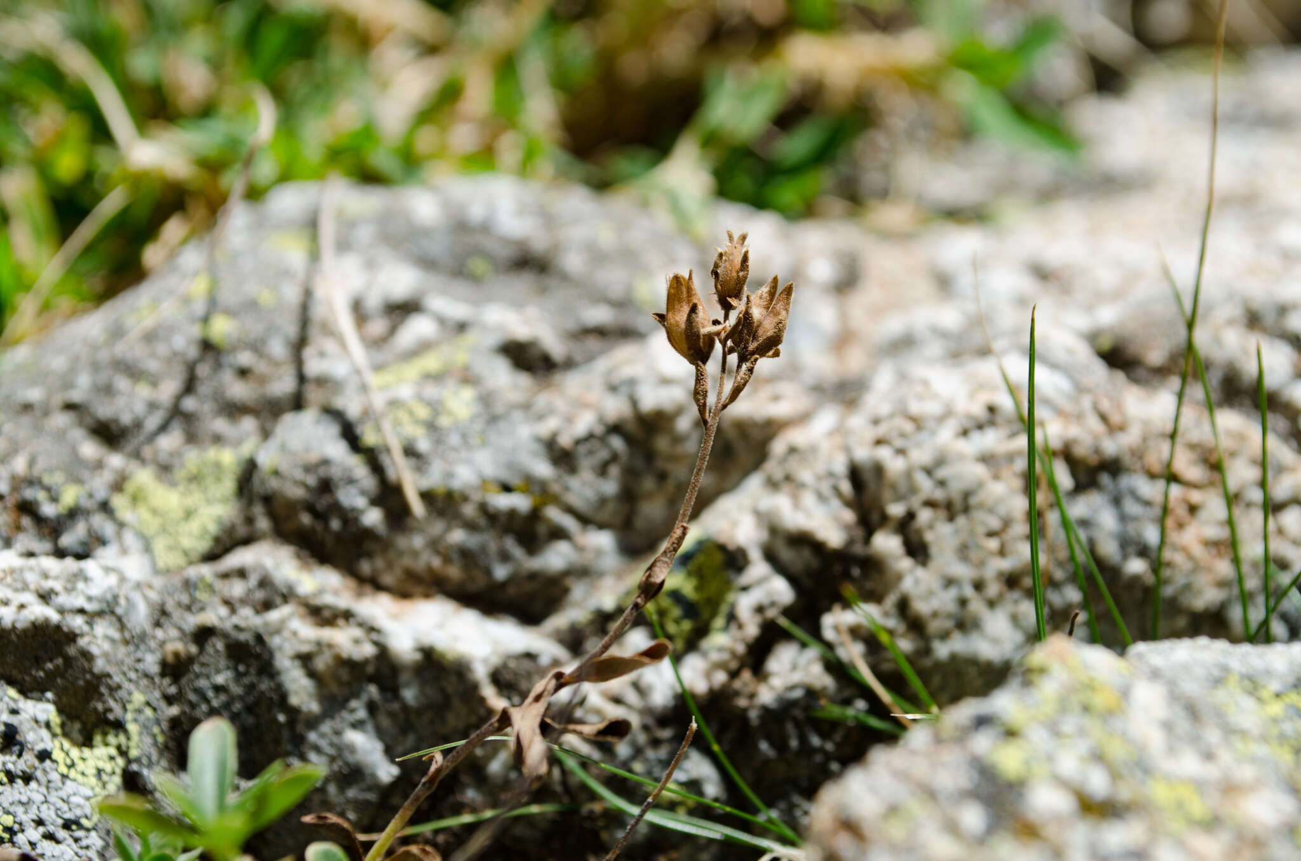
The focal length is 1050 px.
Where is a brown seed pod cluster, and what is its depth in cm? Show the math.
Pixel: (726, 332)
Endpoints: (701, 423), (747, 234)
Size in the image = sqrt((747 - 701)**2 + (423 - 234)**2) = 195 px
Real size ~ 1.6 cm
Depth = focal length * real size / size in the image = 1050 * 1.6 / 195 = 8.6 cm
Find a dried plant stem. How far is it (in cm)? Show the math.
Pixel: (358, 346)
Endpoints: (327, 180), (418, 518)
Size in the image = sqrt((418 - 327)**2 + (518 - 180)**2) = 350 px
Real size ~ 4.1 cm
Depth = focal length * real size / size in the image = 1050 * 4.1 / 350 = 12.3 cm
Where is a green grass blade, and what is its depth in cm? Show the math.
Pixel: (608, 769)
Endpoints: (397, 759), (782, 831)
Size in the image = sqrt((782 - 397)**2 + (831 - 759)**2) = 392 px
Real size ~ 3.5 cm
Depth = focal length * real size / size in the image = 1050 * 3.5 / 392 = 9.4 cm
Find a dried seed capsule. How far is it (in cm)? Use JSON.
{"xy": [686, 320], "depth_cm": 8.8}
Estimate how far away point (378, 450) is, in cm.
11.6
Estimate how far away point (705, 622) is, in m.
0.112
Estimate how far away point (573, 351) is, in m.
0.128
